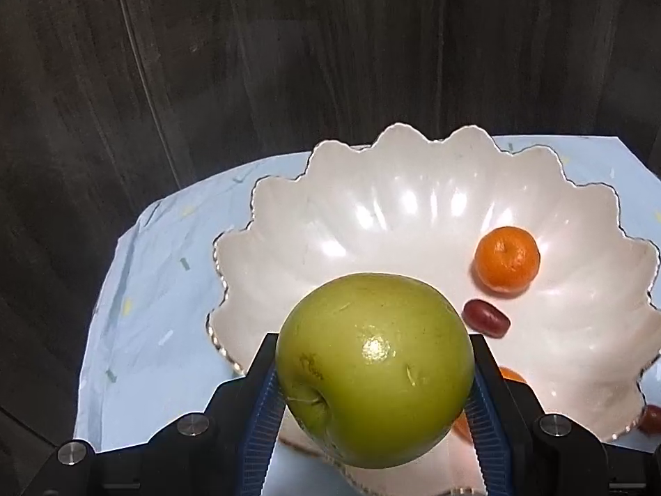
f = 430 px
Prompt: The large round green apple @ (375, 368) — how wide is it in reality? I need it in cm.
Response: 4.4 cm

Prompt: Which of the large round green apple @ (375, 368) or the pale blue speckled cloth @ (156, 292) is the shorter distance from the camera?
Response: The large round green apple

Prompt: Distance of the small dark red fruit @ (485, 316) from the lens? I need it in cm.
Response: 26.7 cm

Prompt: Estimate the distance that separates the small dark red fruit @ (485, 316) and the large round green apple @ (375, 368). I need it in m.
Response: 0.202 m

